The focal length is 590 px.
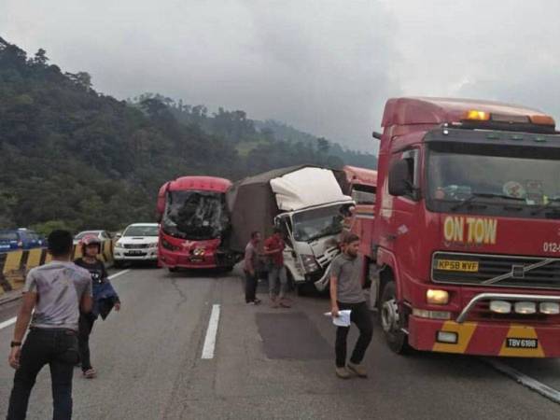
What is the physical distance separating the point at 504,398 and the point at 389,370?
1371mm

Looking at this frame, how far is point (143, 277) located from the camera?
1722 centimetres

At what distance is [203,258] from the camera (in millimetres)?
17109

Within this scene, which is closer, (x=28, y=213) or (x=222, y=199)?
(x=222, y=199)

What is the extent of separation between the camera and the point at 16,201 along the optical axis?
45.8 m

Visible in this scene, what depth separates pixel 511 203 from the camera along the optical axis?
6.37 meters

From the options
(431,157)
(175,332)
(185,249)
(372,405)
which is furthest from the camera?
(185,249)

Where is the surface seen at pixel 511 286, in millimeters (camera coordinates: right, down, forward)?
(2458, 806, 6301)

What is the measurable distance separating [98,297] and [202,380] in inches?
59.5

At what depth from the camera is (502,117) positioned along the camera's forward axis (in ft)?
23.9

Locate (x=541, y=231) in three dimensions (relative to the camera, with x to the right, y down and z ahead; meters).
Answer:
(2.76, 0.22, 6.26)

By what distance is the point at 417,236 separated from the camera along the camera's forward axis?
6.54 meters

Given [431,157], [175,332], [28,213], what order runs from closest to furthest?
[431,157], [175,332], [28,213]

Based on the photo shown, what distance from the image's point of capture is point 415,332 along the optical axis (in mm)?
6422

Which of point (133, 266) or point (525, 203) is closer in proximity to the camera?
point (525, 203)

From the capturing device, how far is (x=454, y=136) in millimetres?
6684

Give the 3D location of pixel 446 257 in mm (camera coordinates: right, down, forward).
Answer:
(1766, 500, 6301)

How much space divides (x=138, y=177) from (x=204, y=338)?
69.8 metres

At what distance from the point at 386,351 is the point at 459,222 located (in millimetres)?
2271

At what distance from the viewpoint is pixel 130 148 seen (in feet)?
260

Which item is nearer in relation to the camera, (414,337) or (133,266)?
(414,337)

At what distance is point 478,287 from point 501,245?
0.51m

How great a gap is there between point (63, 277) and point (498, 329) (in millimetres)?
4409
